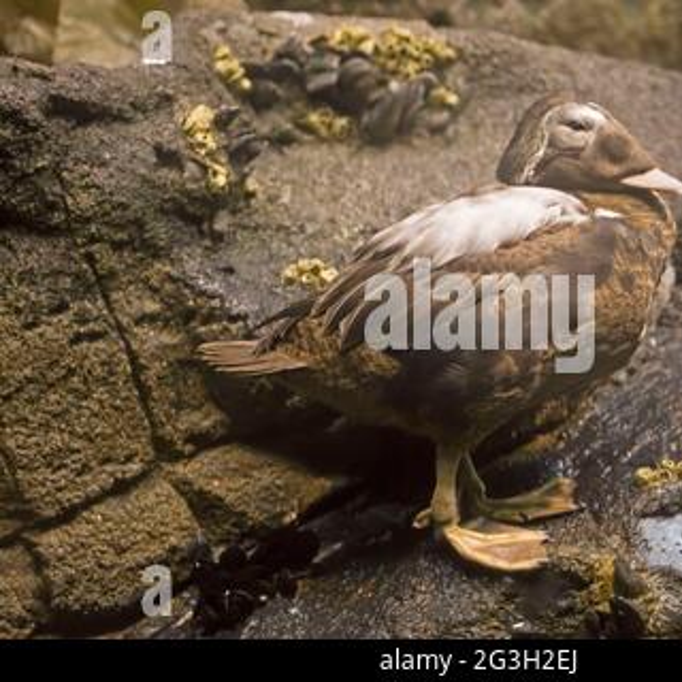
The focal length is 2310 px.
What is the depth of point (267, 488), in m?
2.04
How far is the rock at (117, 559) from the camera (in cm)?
200.3
